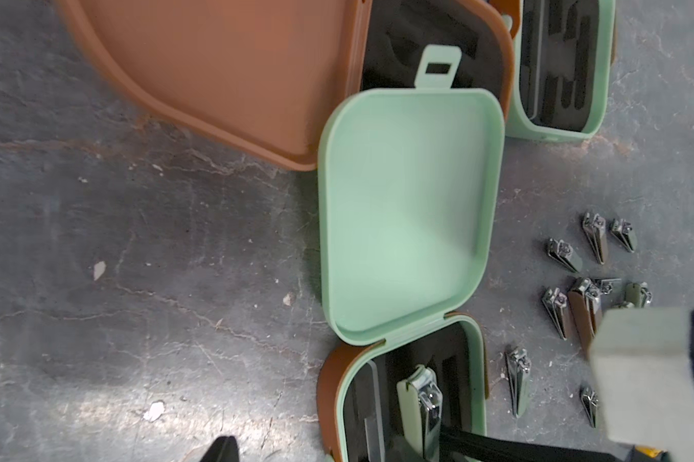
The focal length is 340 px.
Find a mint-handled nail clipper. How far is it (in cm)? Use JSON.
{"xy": [424, 402], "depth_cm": 17.3}
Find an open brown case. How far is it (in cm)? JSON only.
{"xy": [216, 57], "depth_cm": 11.4}
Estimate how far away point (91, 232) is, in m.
0.13
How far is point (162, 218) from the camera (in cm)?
13.7
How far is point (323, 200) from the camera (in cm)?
13.6
